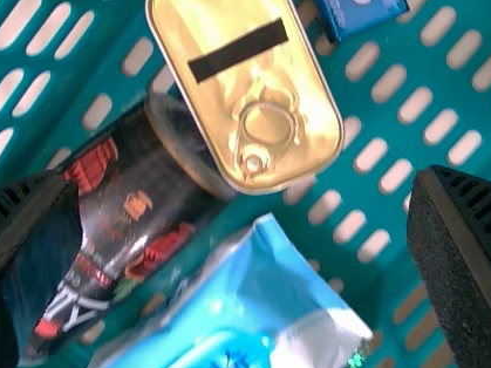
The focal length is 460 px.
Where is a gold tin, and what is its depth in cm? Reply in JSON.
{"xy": [230, 34], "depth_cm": 18.5}
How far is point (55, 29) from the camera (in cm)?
18.5
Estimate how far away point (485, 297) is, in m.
0.07
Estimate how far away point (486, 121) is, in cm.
23.9
